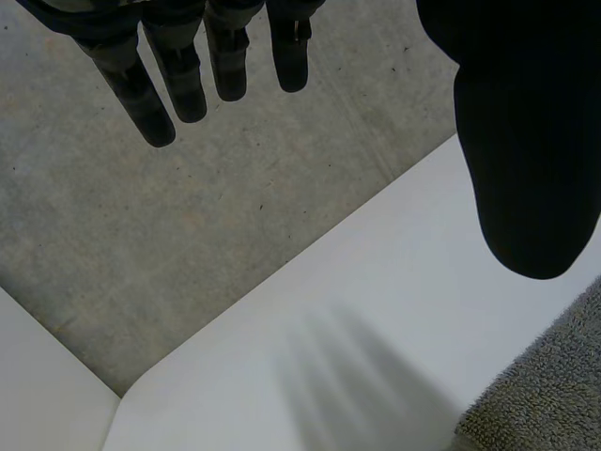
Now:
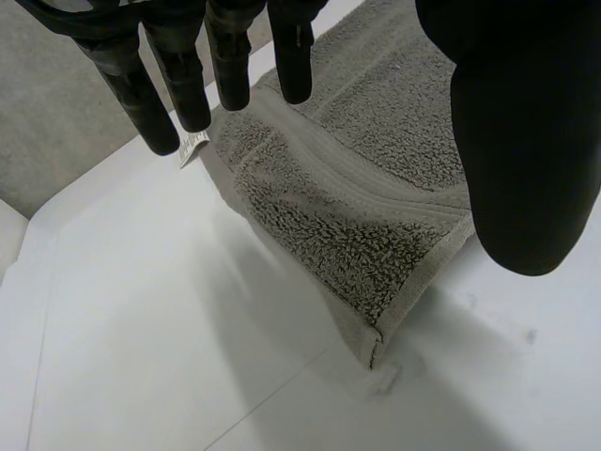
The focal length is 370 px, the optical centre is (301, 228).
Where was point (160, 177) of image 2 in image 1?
[240, 386]
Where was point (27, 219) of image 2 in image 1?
[119, 397]
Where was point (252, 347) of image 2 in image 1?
out of view
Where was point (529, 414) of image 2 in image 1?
out of view
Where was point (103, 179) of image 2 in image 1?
[189, 365]
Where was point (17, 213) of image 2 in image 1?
[111, 393]
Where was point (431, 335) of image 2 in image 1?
out of view
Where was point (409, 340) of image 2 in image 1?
out of view
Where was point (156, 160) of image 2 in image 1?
[239, 355]
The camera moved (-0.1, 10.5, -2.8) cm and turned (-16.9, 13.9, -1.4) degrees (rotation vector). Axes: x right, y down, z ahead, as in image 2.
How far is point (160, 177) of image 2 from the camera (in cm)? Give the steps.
In image 1: (240, 386)
Lens distortion: small
Corrected for the turn = (240, 386) rotated by (16.9, -13.9, 1.4) degrees = (148, 272)
Disparity in y = 272 − 177 = 95 px
Pixels from centre = 272 − 228 = 44 px
Depth = (focal length × move down − pixels from centre × move ahead) ÷ disparity = (370 × 10.5 − 44 × (-2.8)) ÷ 95 = (3885 − (-123.2)) ÷ 95 = 4008.2 ÷ 95 = 42.2 cm
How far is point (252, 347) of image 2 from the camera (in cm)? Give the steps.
In image 1: out of view, so can't triangulate
Estimated depth ≈ 18.9 cm
